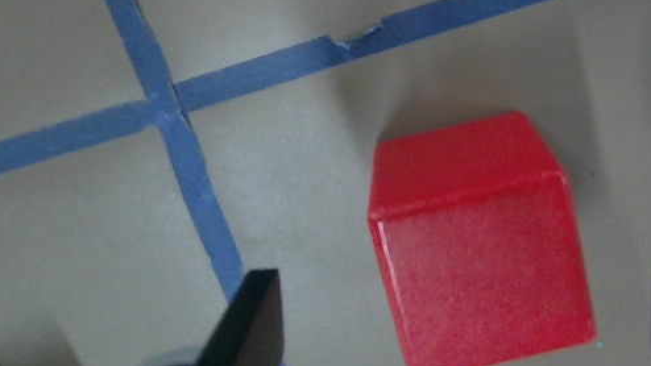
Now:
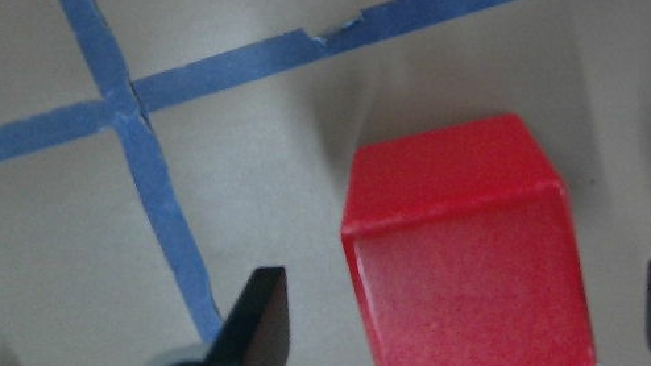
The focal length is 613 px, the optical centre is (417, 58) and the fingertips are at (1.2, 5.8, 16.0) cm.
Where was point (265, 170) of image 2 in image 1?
[294, 164]
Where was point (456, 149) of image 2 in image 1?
[469, 143]
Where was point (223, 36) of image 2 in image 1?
[257, 42]
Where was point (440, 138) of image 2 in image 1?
[454, 134]
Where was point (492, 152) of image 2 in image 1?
[501, 145]
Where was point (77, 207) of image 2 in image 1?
[122, 199]
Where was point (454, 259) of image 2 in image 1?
[468, 240]
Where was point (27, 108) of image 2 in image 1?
[77, 108]
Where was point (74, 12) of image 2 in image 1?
[122, 21]
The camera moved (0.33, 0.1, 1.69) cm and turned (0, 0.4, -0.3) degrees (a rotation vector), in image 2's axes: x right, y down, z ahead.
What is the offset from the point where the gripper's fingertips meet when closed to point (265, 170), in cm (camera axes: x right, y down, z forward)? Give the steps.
In image 1: (294, 164)
Lens distortion: small
With the camera's turn undone = (294, 164) rotated by (0, -0.4, 0.3) degrees = (289, 163)
Shift in x = 289 − 265 = 24 px
Pixels from centre = 289 − 417 = -128 px
Depth = (focal length × move right − pixels from centre × move ahead) / shift = (613 × 0.33 − (-128) × 1.69) / 24 = (202.29 − (-216.32)) / 24 = 418.61 / 24 = 17.4 cm
Right of the camera = (x − centre x) × depth / focal length = (265 − 417) × 17.4 / 613 = -4.3 cm
Down from the camera = (y − centre y) × depth / focal length = (170 − 58) × 17.4 / 613 = 3.2 cm
Offset = (right, down, depth) − fingertips = (-4.3, 3.2, 17.4) − (1.2, 5.8, 16.0) = (-5.5, -2.6, 1.4) cm
If I closed now, would that point be between the fingertips? no
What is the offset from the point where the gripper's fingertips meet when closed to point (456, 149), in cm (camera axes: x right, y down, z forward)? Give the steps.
In image 1: (469, 143)
Lens distortion: small
With the camera's turn undone = (469, 143) rotated by (0, -0.4, 0.3) degrees = (464, 143)
Shift in x = 464 − 456 = 8 px, too small to triangulate
Depth ≈ 15.6 cm
Right of the camera = (x − centre x) × depth / focal length = (456 − 417) × 15.6 / 613 = 1.0 cm
Down from the camera = (y − centre y) × depth / focal length = (149 − 58) × 15.6 / 613 = 2.3 cm
Offset = (right, down, depth) − fingertips = (1.0, 2.3, 15.6) − (1.2, 5.8, 16.0) = (-0.2, -3.5, -0.4) cm
If I closed now, would that point be between the fingertips? no
